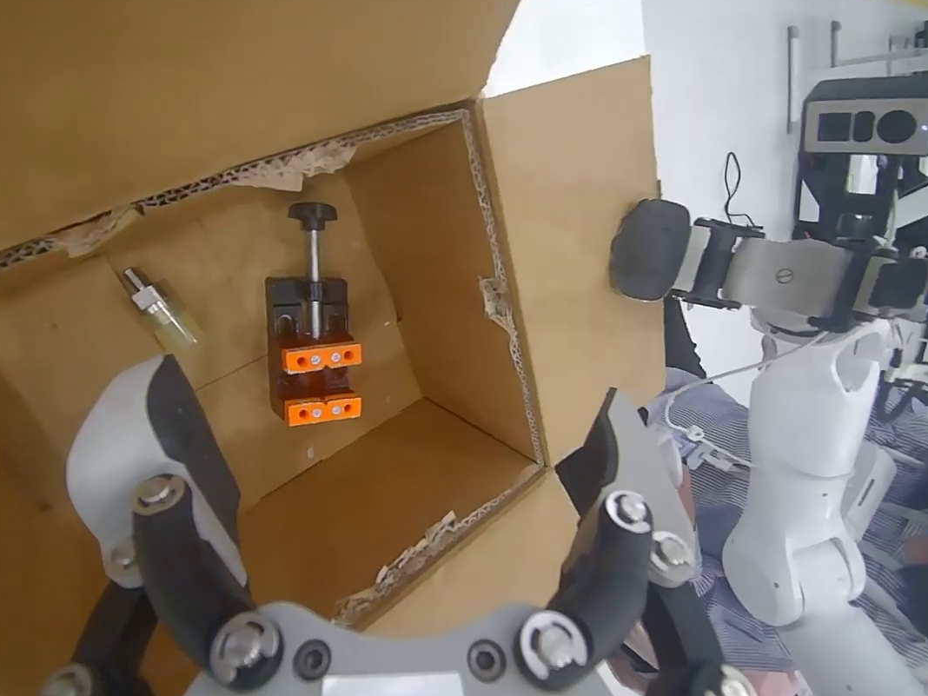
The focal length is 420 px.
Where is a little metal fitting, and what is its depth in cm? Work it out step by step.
Location: (158, 313)
Endpoints: (126, 268), (189, 348)
Apparent size = √((189 − 126)² + (348 − 268)²) = 102 px
Real size ≈ 6.3 cm
Depth = focal length × real size ÷ apparent size = 420 × 6.3 ÷ 102 = 25.9 cm
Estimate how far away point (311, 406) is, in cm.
30.4
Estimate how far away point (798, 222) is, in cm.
233.4
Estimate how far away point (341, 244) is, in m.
0.335
